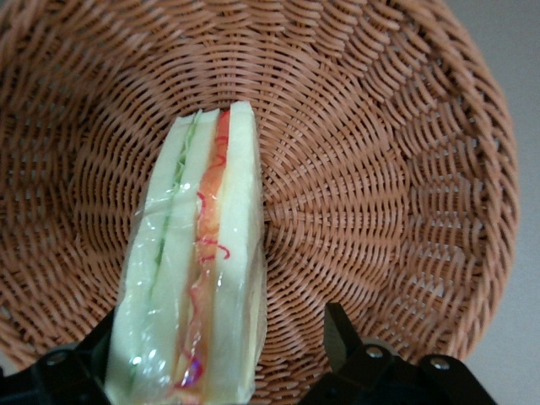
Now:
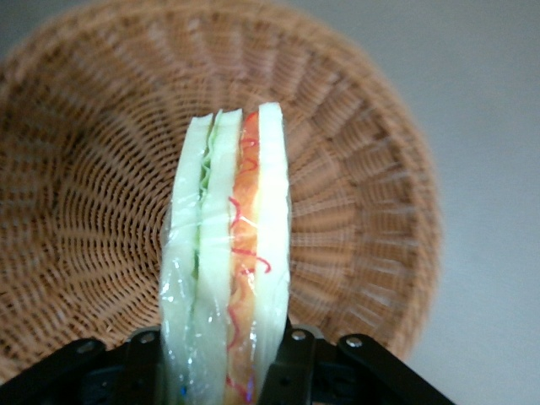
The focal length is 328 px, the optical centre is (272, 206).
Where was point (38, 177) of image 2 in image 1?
[52, 145]
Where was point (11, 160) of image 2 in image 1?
[21, 124]
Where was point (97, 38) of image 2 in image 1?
out of view
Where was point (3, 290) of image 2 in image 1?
[17, 269]
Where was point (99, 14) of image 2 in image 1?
out of view
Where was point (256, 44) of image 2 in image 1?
out of view
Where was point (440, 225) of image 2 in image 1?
[514, 205]
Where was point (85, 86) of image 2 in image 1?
[102, 40]
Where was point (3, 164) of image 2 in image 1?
[13, 129]
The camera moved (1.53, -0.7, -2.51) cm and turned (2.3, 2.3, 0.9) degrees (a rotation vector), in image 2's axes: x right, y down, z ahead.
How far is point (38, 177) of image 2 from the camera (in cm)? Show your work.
Same point in image 1: (52, 145)
Lens distortion: small
With the camera's turn undone = (52, 145) rotated by (-2.3, -2.3, -0.9) degrees = (33, 161)
Shift in y = 161 - 177 = -16 px
Pixels from centre = 161 - 206 = -45 px
Depth = (focal length × move down - pixels from centre × move ahead) / shift = (328 × (-0.7) - (-45) × (-2.51)) / (-16) = (-229.6 - 112.95) / (-16) = -342.55 / (-16) = 21.4 cm
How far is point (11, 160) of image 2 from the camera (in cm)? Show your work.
Same point in image 1: (21, 124)
Lens distortion: small
With the camera's turn undone = (21, 124) rotated by (-2.3, -2.3, -0.9) degrees = (1, 140)
Shift in y = 140 - 160 = -20 px
Pixels from centre = 140 - 206 = -66 px
Depth = (focal length × move down - pixels from centre × move ahead) / shift = (328 × (-0.7) - (-66) × (-2.51)) / (-20) = (-229.6 - 165.66) / (-20) = -395.26 / (-20) = 19.8 cm
